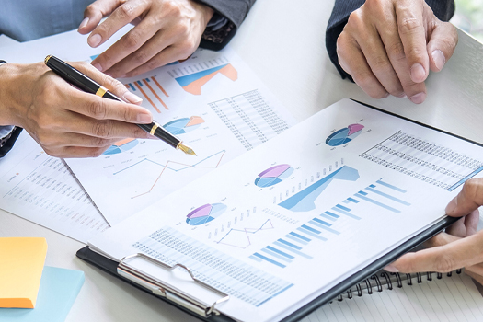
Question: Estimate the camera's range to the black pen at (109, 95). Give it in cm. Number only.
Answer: 63.2

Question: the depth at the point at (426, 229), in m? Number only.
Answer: 0.558

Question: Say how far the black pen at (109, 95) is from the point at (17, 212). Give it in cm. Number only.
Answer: 11.7

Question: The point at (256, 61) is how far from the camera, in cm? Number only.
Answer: 81.6

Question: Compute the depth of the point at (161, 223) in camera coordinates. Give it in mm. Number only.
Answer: 576

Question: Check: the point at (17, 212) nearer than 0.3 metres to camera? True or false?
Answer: false

